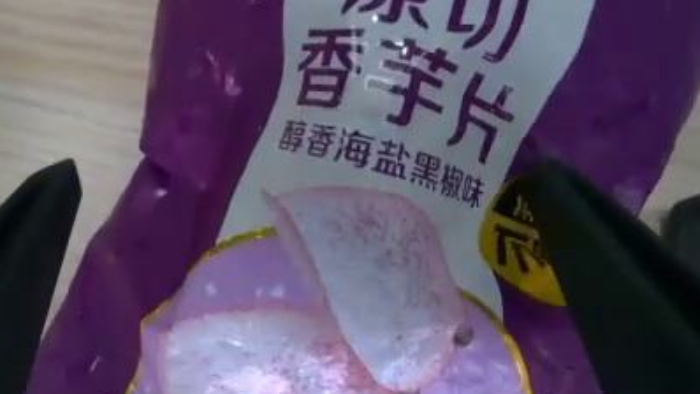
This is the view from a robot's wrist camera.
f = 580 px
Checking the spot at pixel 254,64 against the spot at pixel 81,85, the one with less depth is the spot at pixel 254,64.
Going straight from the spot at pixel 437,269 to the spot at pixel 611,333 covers 2.9 centimetres.
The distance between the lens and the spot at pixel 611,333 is 9.8 centimetres.
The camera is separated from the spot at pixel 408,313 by 10.5 centimetres.
